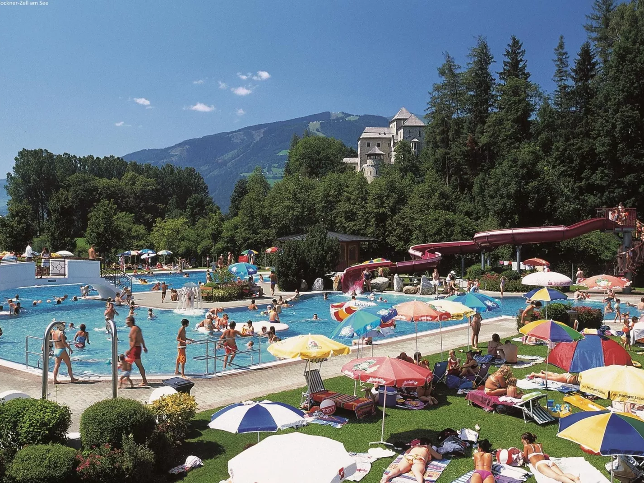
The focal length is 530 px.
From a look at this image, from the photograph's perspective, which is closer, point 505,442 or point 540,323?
point 505,442

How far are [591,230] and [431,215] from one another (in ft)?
49.4

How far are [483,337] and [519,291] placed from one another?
13.8 m

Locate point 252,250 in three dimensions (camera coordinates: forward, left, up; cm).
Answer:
(5564, 733, -97)

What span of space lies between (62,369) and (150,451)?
329 inches

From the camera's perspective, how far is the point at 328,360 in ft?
54.8

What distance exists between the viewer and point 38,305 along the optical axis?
98.3 ft

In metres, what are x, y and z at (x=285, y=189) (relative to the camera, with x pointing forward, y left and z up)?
(59.76, 4.11, 5.83)

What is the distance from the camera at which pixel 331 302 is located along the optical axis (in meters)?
31.7

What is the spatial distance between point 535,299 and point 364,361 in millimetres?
9551

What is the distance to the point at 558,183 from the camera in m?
49.3

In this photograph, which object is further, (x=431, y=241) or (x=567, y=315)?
(x=431, y=241)

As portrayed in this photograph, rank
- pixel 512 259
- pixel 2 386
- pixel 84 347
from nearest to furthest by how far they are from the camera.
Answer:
pixel 2 386 < pixel 84 347 < pixel 512 259

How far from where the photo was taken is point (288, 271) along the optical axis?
114ft

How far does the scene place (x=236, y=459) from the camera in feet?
20.9

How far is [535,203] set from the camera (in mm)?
45537

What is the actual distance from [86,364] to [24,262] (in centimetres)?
1384

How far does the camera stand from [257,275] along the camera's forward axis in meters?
46.2

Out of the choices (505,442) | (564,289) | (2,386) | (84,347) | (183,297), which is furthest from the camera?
(564,289)

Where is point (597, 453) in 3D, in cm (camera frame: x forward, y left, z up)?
(757, -397, -305)

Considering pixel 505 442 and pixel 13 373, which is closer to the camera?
pixel 505 442

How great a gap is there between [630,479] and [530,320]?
39.4ft

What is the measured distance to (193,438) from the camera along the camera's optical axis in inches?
401
